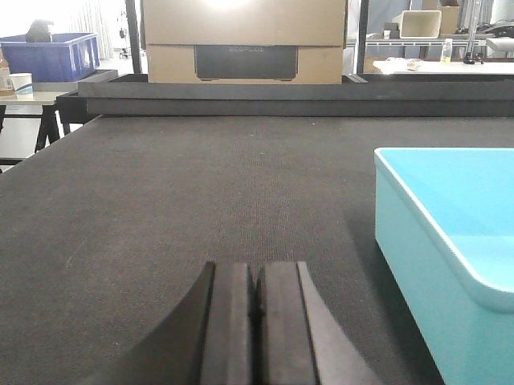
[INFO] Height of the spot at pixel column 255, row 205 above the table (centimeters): 0.0
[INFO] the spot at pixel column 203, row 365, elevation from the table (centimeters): 17.4
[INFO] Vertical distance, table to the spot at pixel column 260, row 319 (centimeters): 17.1
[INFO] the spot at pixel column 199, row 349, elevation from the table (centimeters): 17.3
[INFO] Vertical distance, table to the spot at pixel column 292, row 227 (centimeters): 0.0
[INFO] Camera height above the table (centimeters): 23.1
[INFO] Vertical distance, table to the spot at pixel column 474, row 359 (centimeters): 4.7
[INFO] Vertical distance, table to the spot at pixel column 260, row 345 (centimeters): 17.1
